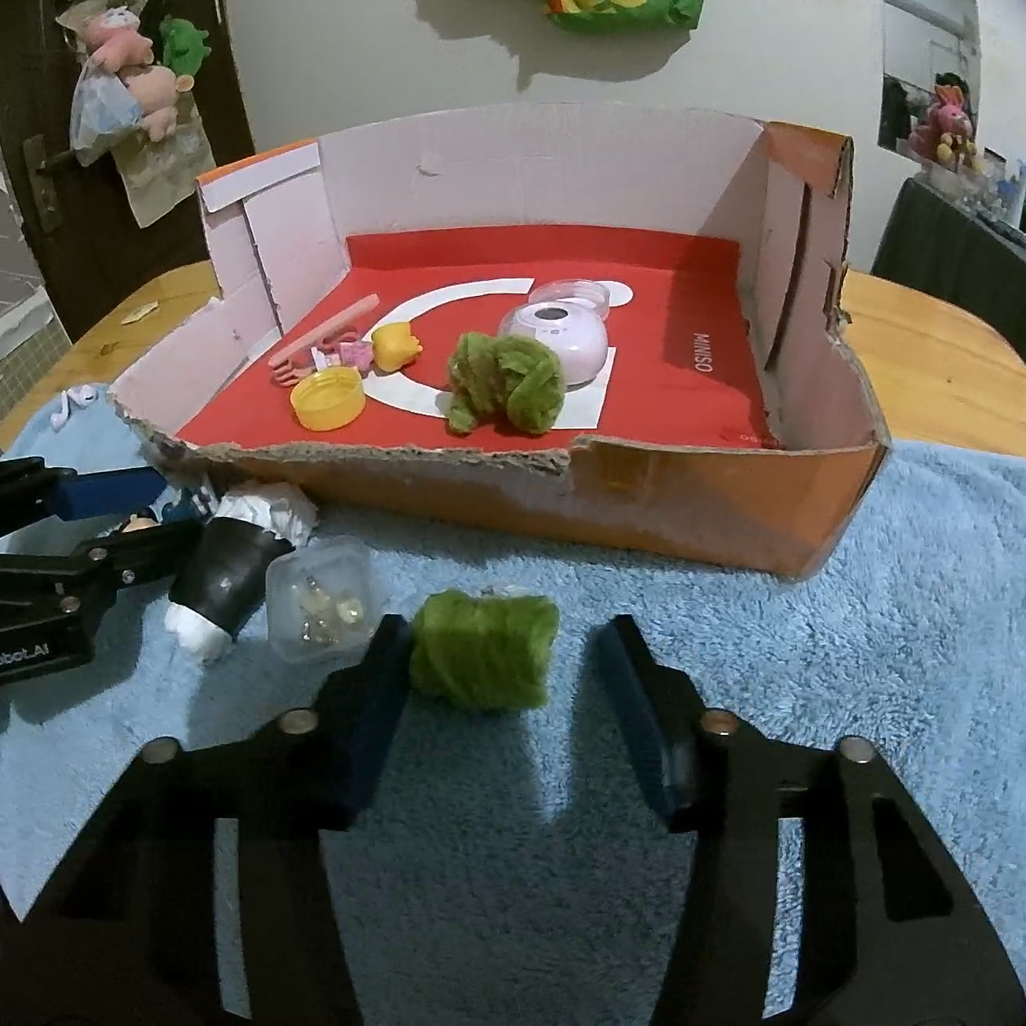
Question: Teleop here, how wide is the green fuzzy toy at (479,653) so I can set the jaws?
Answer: Around 1.2 inches, I'd say.

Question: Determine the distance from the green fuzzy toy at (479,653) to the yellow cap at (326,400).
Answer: roughly 5.0 inches

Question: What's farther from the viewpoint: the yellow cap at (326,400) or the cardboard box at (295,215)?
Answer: I'd go with the cardboard box.

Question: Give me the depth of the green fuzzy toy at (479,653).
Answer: The camera is 4.1 inches from the green fuzzy toy at (479,653).

